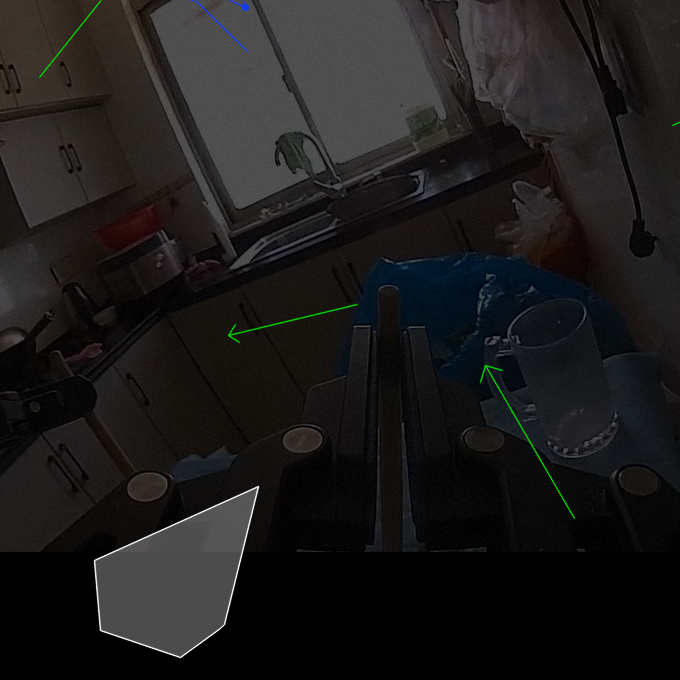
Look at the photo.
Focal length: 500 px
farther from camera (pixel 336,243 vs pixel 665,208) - Pixel 336,243.
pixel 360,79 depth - 1.98 m.
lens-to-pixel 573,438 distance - 0.45 m.
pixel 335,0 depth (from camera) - 1.87 m.
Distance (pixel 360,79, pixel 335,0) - 0.36 m.
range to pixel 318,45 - 1.96 m.
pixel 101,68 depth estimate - 2.07 m.
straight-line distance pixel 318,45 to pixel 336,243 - 0.96 m.
